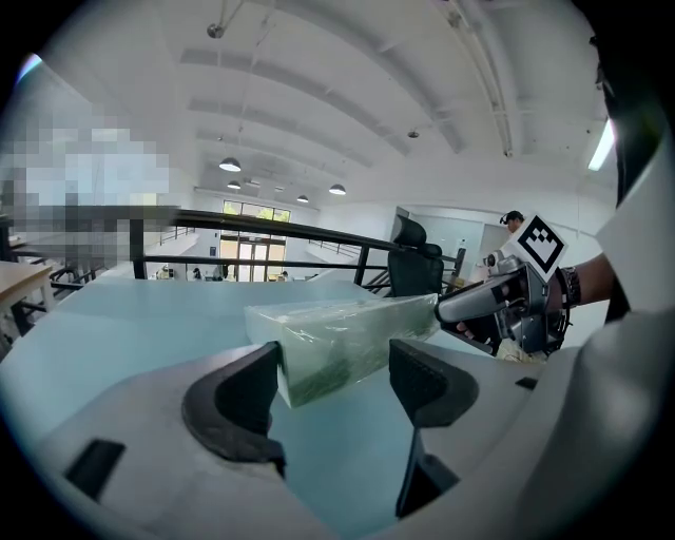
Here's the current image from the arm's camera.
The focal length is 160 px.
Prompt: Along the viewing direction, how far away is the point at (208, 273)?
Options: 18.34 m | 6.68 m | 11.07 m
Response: 6.68 m

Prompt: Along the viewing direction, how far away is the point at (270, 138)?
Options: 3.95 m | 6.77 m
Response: 3.95 m

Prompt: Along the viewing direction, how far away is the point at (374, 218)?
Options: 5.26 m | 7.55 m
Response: 5.26 m

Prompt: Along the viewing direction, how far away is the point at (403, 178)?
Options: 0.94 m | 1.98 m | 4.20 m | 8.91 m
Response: 4.20 m

